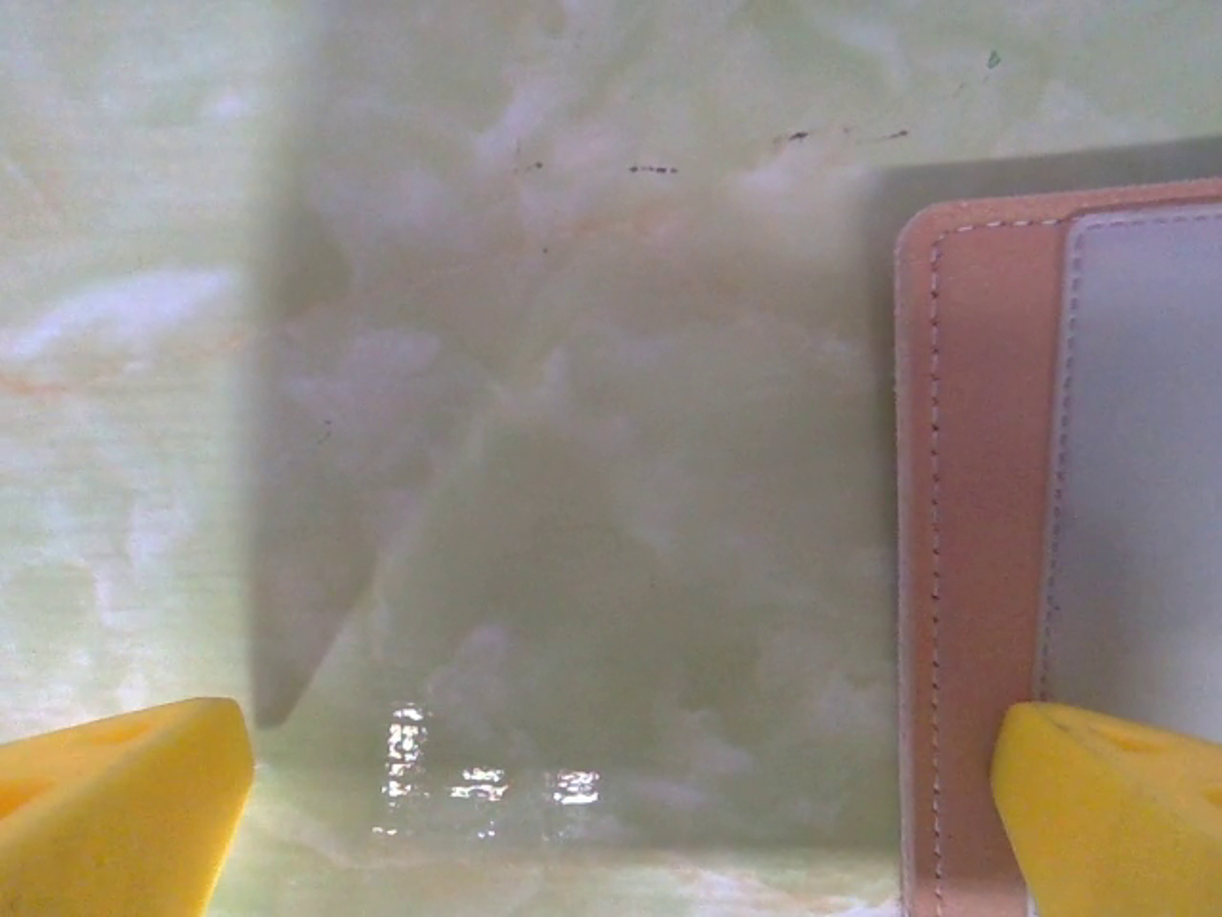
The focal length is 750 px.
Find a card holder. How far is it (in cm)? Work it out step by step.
Pixel: (1028, 396)
Opposite edges: (900, 549), (1207, 549)
Span in the image = 1207 - 900 = 307 px
Actual span ≈ 3.6 cm
Distance from the camera = focal length × actual span / span in the image = 750 × 3.6 / 307 = 8.8 cm
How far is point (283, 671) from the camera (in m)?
0.096
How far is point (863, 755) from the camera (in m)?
0.097
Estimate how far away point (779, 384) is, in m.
0.090
